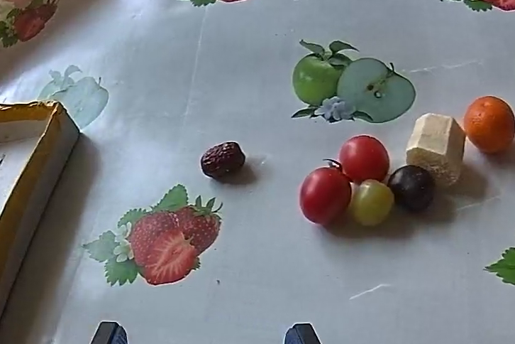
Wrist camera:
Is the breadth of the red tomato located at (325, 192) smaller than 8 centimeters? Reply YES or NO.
YES.
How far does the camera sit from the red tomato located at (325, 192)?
~23.5 centimeters.
